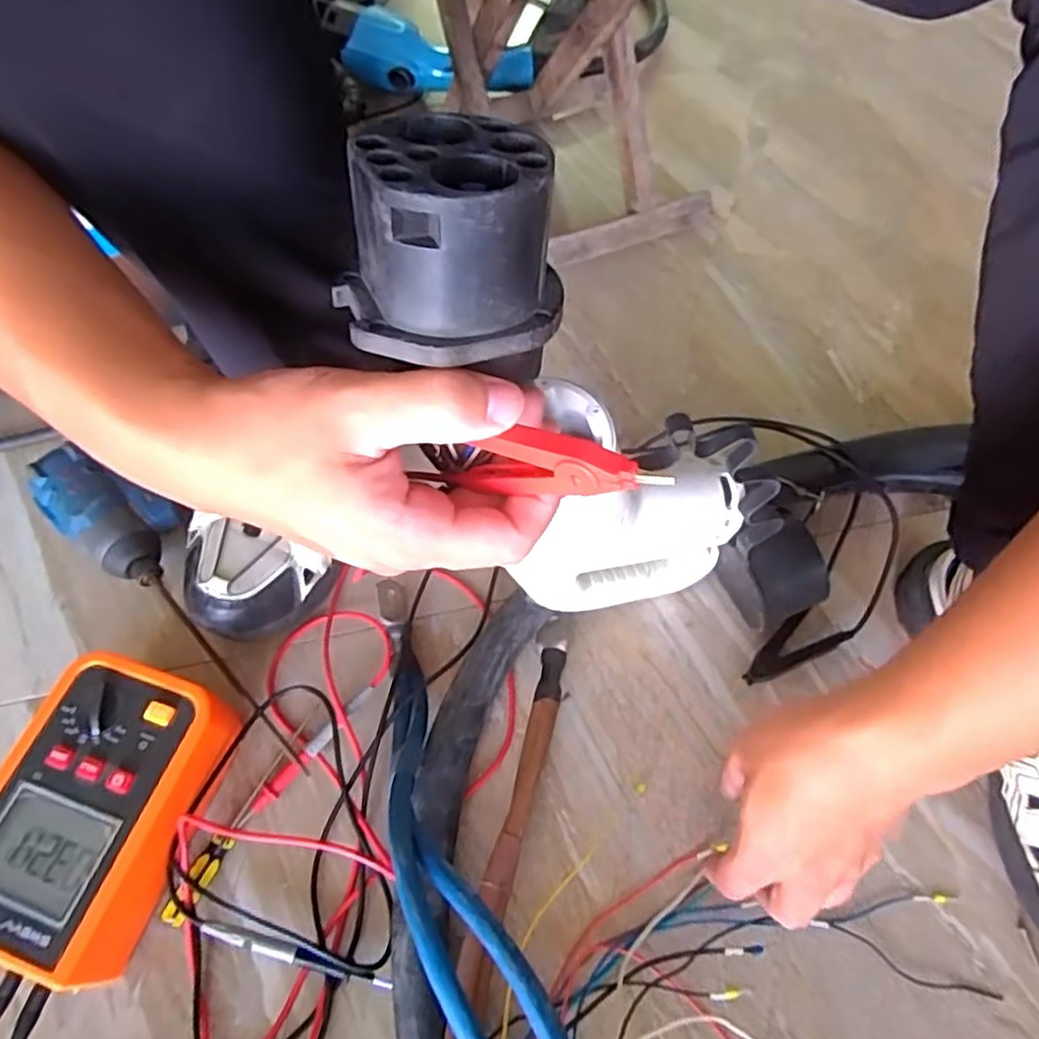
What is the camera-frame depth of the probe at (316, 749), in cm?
45.0
